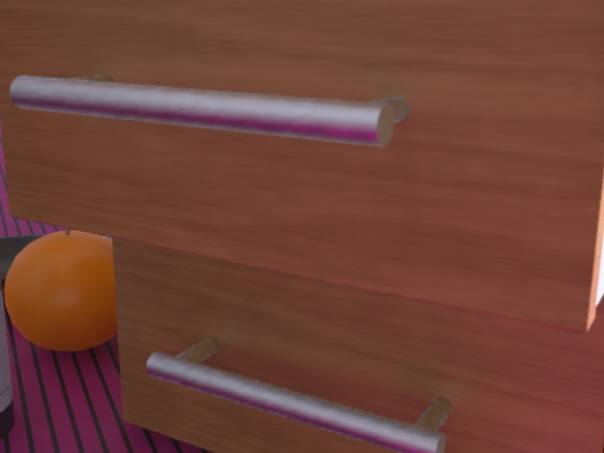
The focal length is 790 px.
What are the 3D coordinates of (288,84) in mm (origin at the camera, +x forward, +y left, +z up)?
(247, 4, 45)

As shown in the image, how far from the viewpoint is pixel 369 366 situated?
329mm

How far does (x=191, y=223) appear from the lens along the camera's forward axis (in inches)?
11.08

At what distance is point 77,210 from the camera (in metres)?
0.309

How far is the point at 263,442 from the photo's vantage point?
1.213 ft

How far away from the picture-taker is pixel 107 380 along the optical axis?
0.476m

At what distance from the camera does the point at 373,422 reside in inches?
11.62

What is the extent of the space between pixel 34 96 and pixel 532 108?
0.512 ft

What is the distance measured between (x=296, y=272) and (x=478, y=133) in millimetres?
79

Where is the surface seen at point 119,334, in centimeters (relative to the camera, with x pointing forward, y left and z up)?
(40.1, 9.3, -5.5)

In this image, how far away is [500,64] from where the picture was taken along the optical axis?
21.3cm

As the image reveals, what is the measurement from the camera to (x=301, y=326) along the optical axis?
342 mm

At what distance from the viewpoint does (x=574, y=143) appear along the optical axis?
208 millimetres

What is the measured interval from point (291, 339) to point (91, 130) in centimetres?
12.5

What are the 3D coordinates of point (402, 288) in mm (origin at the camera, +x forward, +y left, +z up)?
(245, -31, -19)
